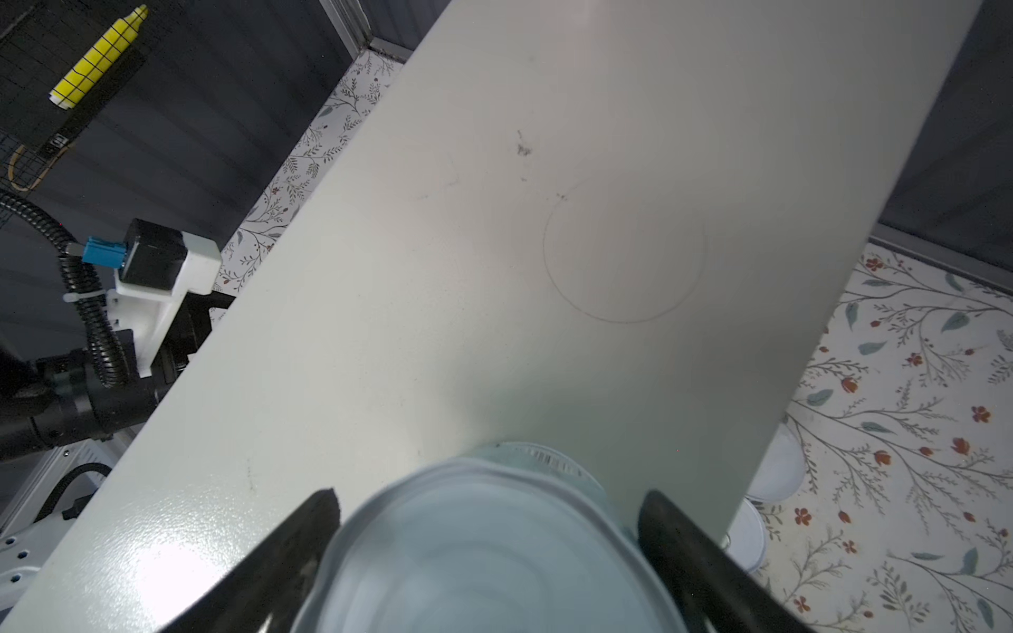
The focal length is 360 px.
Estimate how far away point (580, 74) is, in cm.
16.2
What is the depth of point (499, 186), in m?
0.156
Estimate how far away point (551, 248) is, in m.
0.145
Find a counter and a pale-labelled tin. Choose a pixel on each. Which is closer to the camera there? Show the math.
Counter: pixel (494, 247), depth ≈ 15.0 cm
Pale-labelled tin: pixel (494, 559), depth ≈ 6.7 cm
Compare the depths: 6.7 < 15.0
Answer: pale-labelled tin
